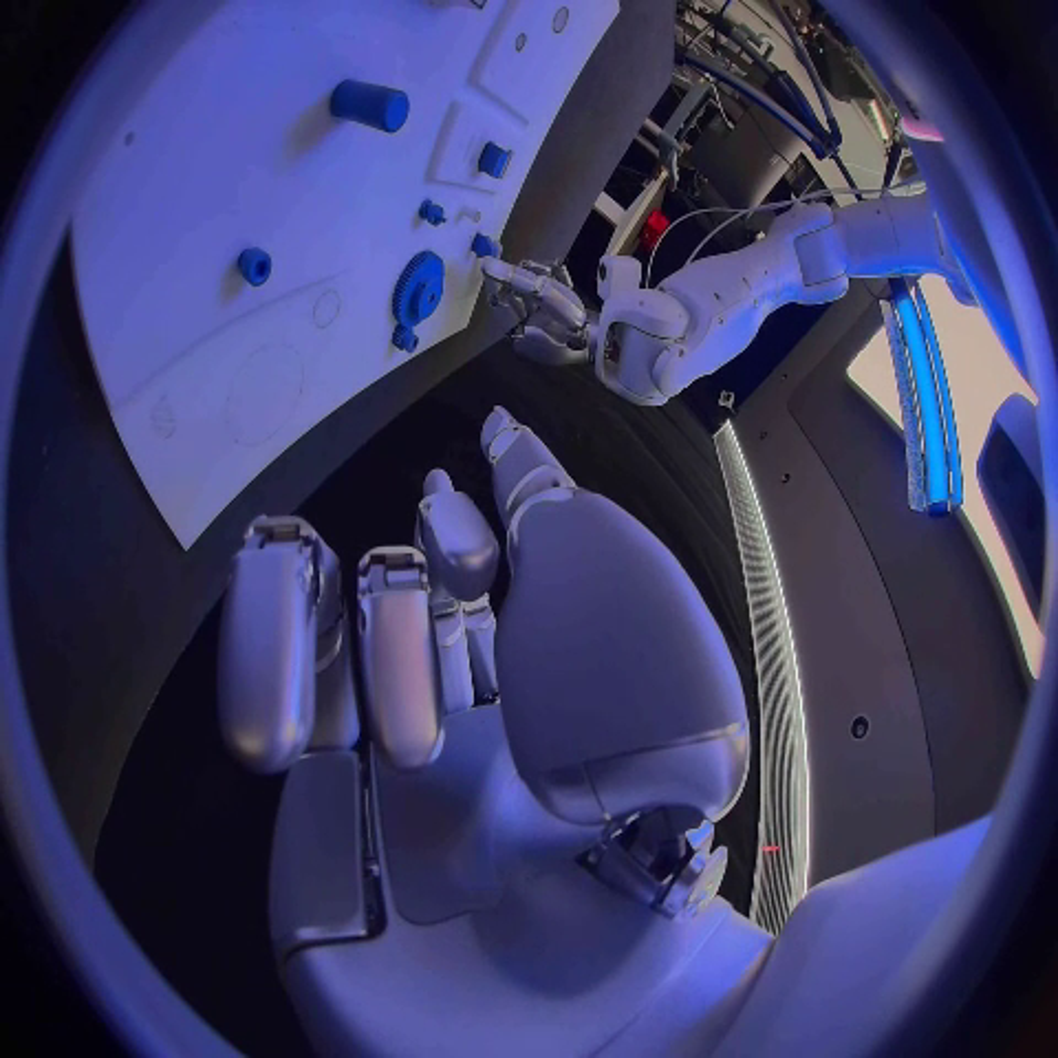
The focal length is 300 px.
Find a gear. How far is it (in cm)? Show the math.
Position in the image: (415, 289)
Edge pixels: (401, 324), (436, 255)
Size in the image = sqrt((436 - 401)**2 + (324 - 255)**2) = 77 px
True size ~ 5.9 cm
Distance = focal length * true size / size in the image = 300 * 5.9 / 77 = 23.0 cm
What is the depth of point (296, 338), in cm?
14.5
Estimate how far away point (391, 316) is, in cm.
22.7
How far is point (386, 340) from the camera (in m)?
0.243
